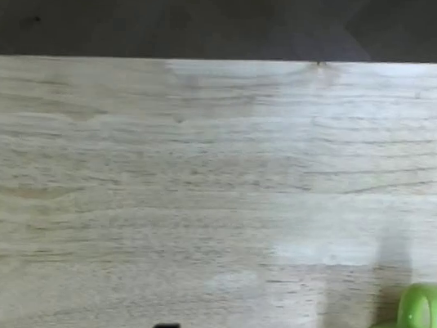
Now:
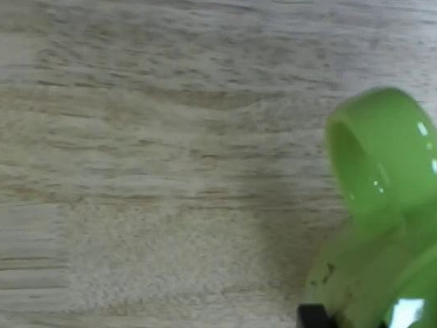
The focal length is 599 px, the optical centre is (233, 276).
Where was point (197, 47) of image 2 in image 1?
[26, 160]
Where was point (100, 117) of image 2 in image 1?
out of view
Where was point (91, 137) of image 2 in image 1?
out of view
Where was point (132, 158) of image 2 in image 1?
out of view
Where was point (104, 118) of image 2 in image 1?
out of view
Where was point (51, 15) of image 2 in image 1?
out of view
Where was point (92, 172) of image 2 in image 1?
out of view
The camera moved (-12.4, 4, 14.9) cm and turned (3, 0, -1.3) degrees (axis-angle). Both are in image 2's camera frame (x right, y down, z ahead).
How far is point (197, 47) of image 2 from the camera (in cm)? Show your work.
Match in image 1: (26, 160)
Lens distortion: small
Corrected for the turn = (26, 160) rotated by (-3, 0, 1.3) degrees = (30, 188)
Parallax in x = 30 - 197 = -167 px
Pixels from centre = 30 - 233 = -203 px
Depth = (focal length * move right - pixels from centre * move ahead) / parallax = (599 * (-12.4) - (-203) * 14.9) / (-167) = (-7427.6 - (-3024.7)) / (-167) = -4402.9 / (-167) = 26.4 cm
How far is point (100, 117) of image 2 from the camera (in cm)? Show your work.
Match in image 1: out of view, so can't triangulate
Depth: about 26.6 cm
